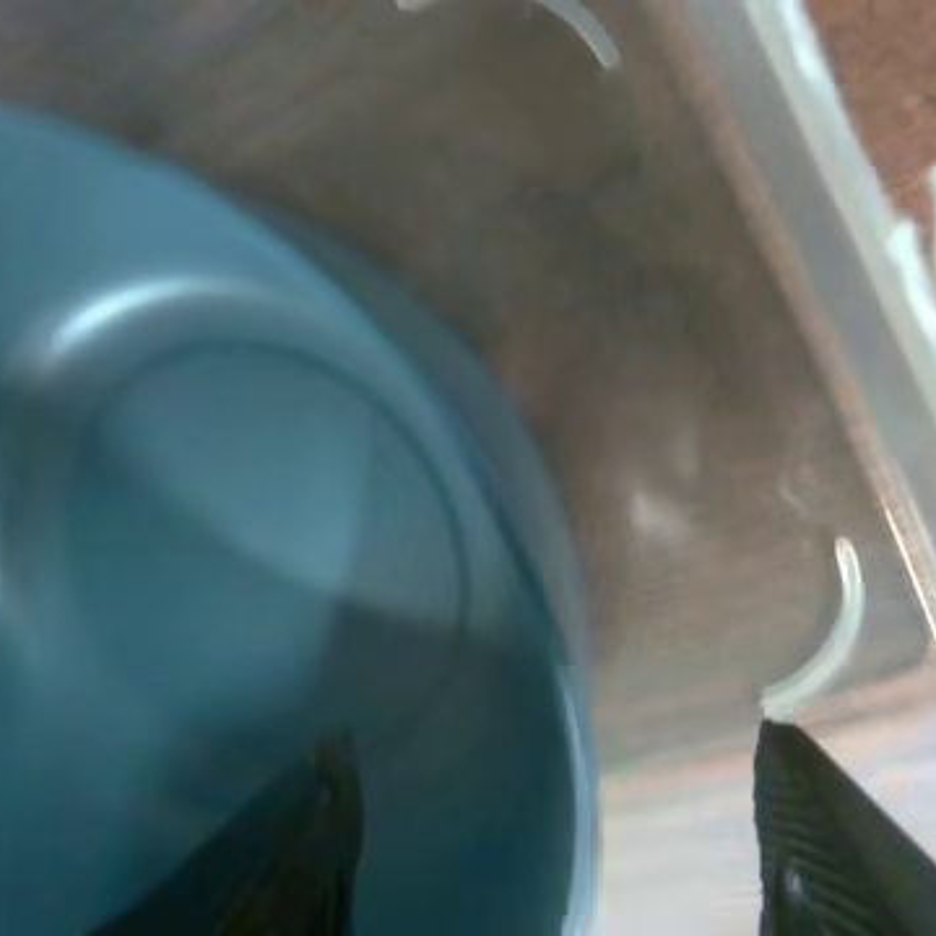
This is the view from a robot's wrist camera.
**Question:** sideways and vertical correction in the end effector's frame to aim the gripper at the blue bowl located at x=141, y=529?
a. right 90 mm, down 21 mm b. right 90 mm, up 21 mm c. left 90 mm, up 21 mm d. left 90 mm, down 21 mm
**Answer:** d.

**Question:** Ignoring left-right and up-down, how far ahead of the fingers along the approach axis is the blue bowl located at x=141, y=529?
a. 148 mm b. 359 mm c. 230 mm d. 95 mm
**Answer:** d.

